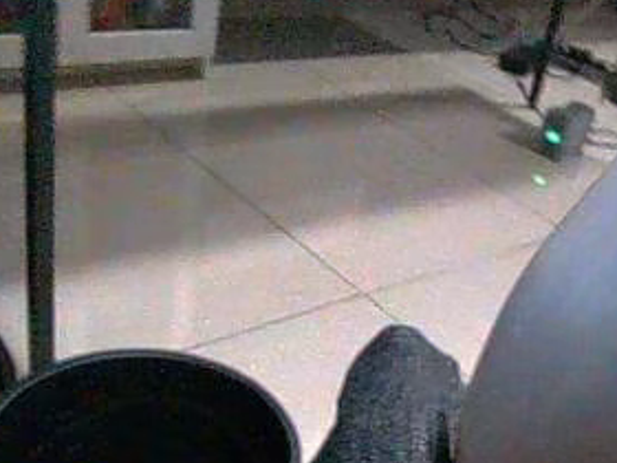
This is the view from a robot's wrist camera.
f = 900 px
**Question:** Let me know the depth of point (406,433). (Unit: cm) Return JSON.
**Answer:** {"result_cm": 6.9}

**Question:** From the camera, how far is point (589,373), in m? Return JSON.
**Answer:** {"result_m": 0.056}

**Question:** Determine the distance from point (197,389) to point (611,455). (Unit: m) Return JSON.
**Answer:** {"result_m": 0.767}

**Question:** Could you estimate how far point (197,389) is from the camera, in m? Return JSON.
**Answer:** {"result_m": 0.804}

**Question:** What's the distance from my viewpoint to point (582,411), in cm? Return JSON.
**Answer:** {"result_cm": 5.7}

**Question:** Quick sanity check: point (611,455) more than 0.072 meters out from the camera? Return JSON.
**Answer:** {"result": false}

